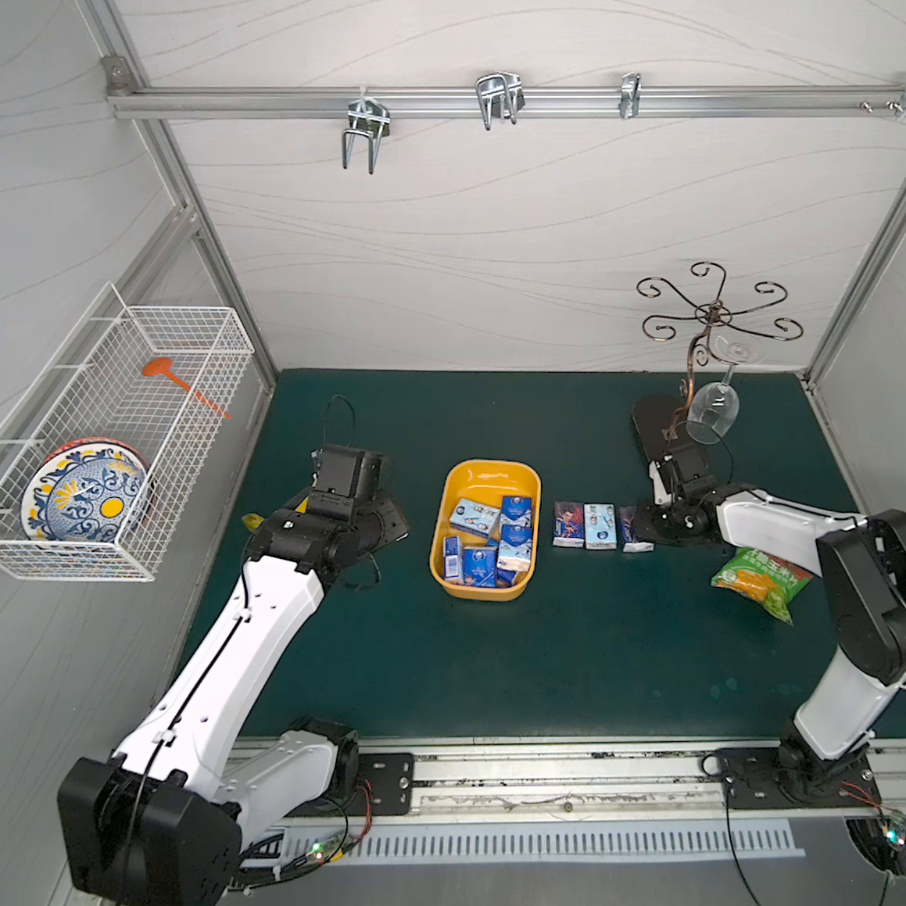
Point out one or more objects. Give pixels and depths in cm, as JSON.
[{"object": "clear wine glass", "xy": [712, 413], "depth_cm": 90.3}, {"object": "blue Tempo tissue pack", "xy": [478, 564], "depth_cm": 90.1}, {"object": "black metal glass stand", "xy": [661, 430], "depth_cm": 111.9}]
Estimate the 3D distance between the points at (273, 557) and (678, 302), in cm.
69.6
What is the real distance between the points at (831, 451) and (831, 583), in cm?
68.9
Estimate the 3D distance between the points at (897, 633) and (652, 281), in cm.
61.0
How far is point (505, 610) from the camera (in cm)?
91.2
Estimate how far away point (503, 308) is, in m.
1.148
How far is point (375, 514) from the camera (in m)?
0.713
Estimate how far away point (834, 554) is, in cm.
50.2
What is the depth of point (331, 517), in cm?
59.1
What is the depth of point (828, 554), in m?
0.508
